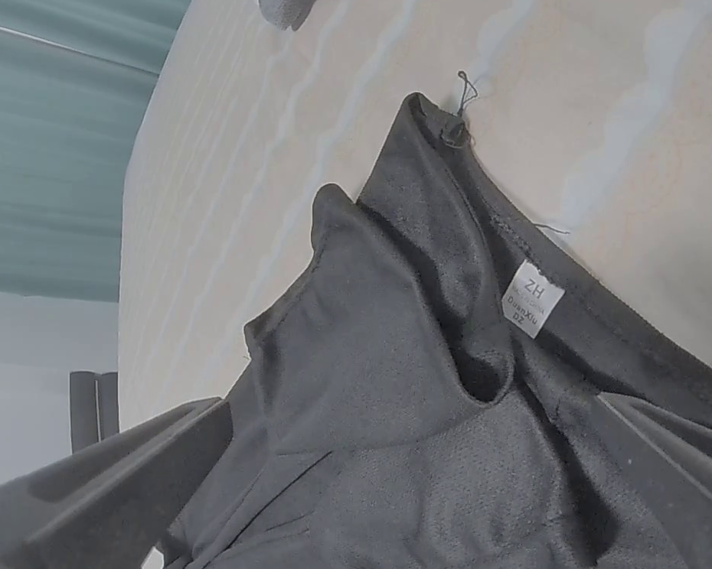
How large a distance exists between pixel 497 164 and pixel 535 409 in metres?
0.094

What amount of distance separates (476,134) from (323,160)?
12.1 centimetres

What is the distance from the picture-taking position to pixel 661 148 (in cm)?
9.7

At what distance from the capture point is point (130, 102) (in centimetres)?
145.3

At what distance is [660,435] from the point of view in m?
0.065

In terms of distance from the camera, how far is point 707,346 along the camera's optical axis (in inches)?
3.51

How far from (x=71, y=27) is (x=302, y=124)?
5.084 ft

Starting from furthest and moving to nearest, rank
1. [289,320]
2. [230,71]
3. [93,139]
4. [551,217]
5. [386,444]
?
[93,139] > [230,71] > [289,320] > [386,444] > [551,217]

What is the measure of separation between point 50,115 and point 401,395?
75.67 inches

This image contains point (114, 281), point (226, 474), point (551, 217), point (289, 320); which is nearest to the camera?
point (551, 217)

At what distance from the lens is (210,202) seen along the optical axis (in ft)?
1.433

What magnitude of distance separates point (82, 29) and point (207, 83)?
117.7 centimetres

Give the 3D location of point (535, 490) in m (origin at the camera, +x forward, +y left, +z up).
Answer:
(0.116, -0.056, -0.069)

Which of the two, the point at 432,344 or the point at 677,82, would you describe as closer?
the point at 677,82

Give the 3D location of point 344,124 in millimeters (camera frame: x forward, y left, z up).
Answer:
(234, 8, 99)

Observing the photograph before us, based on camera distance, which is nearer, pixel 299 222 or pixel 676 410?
pixel 676 410

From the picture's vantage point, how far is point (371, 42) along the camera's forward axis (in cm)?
21.7

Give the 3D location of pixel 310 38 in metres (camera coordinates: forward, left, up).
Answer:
(0.283, 0.041, 0.197)

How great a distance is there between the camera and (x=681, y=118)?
0.091 m

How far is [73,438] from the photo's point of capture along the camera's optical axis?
6.312 feet

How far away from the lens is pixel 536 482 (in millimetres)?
116

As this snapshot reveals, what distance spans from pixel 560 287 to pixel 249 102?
360mm

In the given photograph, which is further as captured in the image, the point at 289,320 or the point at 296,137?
the point at 296,137
